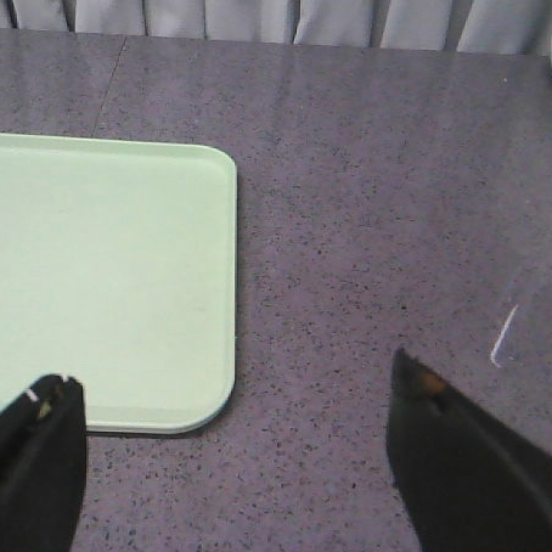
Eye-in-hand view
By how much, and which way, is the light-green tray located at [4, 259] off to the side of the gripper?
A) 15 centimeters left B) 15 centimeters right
A
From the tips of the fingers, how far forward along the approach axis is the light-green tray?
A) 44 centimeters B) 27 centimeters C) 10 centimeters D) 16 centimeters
B
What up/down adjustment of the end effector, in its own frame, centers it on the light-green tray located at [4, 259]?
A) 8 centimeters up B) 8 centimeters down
B
